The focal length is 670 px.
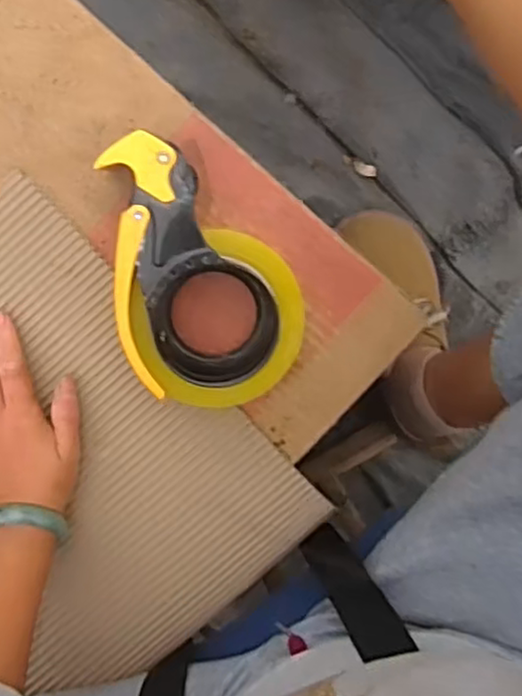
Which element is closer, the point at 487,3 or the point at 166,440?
the point at 487,3

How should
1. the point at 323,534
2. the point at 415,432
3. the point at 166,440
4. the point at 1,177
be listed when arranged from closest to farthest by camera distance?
the point at 1,177
the point at 166,440
the point at 323,534
the point at 415,432

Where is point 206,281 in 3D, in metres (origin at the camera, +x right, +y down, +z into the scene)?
(-0.039, -0.048, 0.458)

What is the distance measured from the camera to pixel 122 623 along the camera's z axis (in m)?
0.52

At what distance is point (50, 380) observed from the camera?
1.505ft

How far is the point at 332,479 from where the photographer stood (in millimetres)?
721

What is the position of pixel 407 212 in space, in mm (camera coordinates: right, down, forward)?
(146, -142, 688)

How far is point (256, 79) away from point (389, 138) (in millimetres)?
147

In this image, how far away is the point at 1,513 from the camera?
43.9 cm

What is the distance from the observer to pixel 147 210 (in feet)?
1.26

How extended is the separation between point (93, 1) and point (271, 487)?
491mm

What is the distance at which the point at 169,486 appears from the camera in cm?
49.0

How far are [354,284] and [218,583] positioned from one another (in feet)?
0.80

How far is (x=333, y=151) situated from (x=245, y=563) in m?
0.40

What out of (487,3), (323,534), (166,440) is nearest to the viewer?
(487,3)

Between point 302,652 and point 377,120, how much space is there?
488 mm

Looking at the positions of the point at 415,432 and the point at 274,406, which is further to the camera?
the point at 415,432

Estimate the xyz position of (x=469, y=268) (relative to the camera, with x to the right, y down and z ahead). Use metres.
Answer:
(0.207, -0.086, 0.697)

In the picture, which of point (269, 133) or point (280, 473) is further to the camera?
point (269, 133)

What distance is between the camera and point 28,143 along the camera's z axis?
422 mm

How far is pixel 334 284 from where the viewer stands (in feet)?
1.53

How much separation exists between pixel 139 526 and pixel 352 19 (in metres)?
0.51

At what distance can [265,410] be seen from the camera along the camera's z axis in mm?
488
